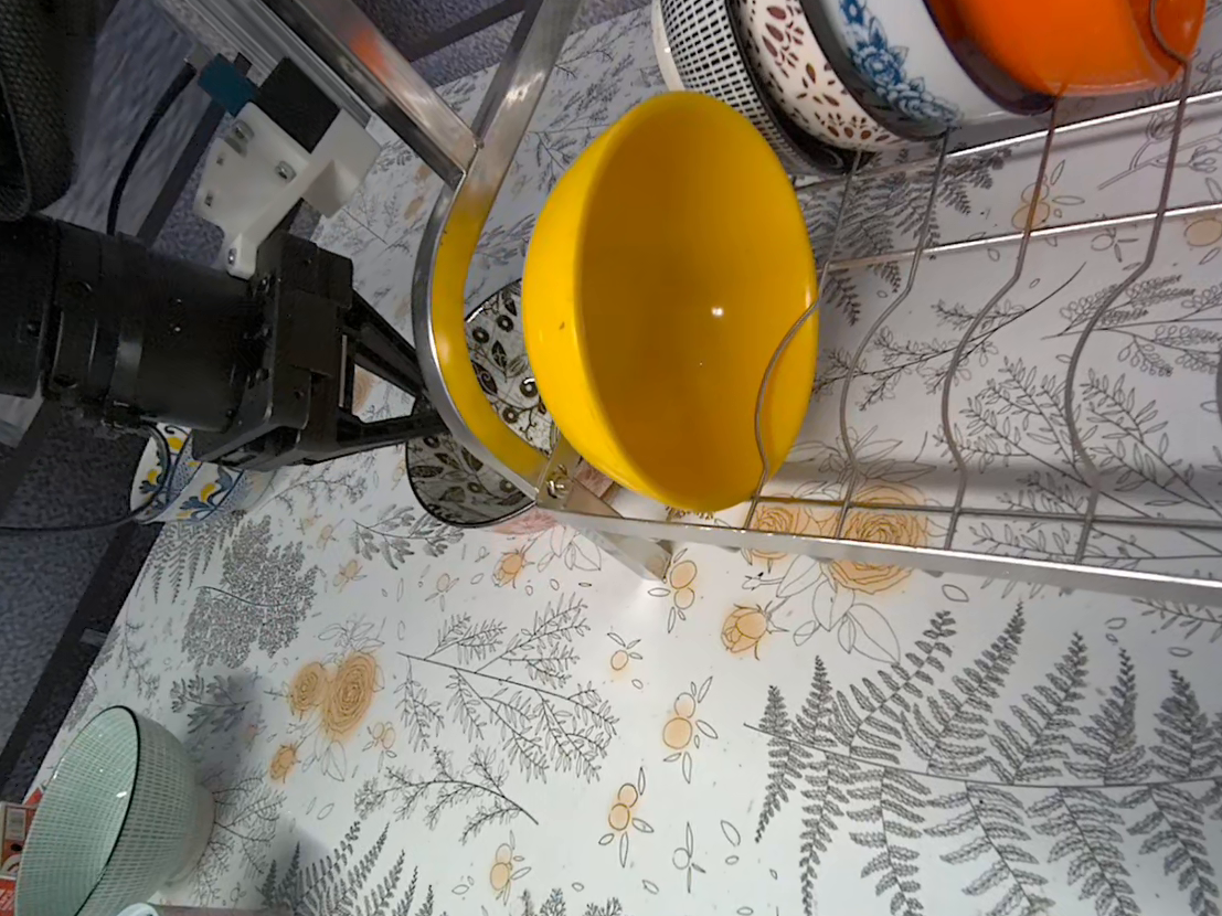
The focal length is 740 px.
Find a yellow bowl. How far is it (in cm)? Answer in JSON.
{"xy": [666, 269], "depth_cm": 23.2}
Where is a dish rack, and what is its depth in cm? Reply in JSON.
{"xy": [1005, 449], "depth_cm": 25.0}
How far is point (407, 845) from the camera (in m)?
0.335
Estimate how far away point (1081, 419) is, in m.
0.240
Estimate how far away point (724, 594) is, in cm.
29.1
